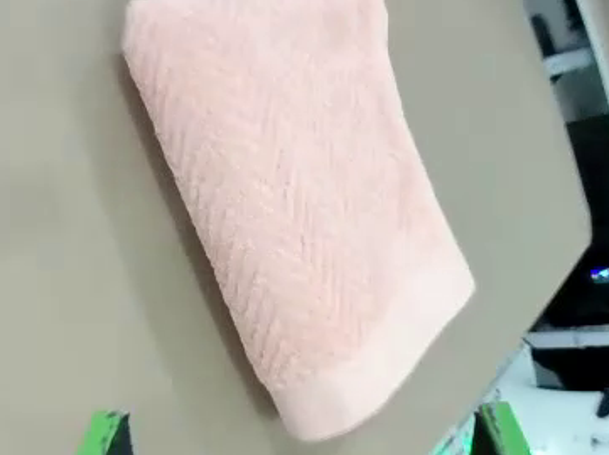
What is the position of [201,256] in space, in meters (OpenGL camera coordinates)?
(-0.059, -0.017, -0.349)

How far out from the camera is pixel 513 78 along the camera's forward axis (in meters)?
0.71

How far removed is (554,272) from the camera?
0.71 metres

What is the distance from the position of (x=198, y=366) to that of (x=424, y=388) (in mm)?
223

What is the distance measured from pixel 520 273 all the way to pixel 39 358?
51.6 cm

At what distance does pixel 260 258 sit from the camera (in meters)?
0.32

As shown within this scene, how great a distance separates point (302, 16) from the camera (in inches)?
14.20

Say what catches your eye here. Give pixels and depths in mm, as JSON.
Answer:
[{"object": "towel", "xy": [297, 186], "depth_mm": 342}]

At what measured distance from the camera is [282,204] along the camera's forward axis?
0.33 meters

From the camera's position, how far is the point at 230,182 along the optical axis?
0.32m

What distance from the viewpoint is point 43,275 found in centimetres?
28.0

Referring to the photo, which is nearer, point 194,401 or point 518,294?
point 194,401

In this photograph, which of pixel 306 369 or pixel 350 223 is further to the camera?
pixel 350 223

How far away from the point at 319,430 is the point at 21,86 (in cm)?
24.7

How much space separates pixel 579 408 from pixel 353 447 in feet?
1.51

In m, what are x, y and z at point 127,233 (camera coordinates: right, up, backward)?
(-0.095, -0.003, -0.318)

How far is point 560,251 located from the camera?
733 millimetres

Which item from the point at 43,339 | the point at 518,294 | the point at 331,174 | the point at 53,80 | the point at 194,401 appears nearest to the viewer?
the point at 43,339
